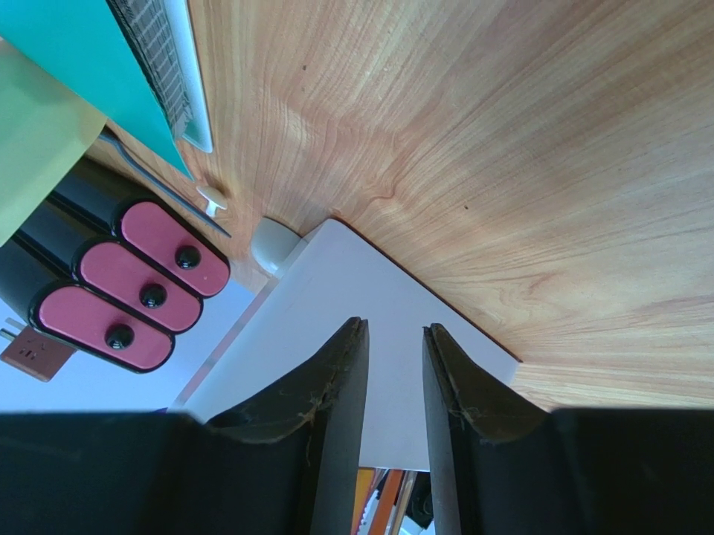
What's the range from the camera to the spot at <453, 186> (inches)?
It's roughly 6.2 inches from the lens.
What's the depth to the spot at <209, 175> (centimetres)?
About 34.0 centimetres.
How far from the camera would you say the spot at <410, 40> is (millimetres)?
I'd estimate 113 millimetres.
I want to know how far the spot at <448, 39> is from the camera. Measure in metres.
About 0.105 metres from the camera.
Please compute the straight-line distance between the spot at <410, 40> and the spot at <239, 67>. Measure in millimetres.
About 87 millimetres apart.
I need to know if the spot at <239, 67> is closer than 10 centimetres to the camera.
Nope.
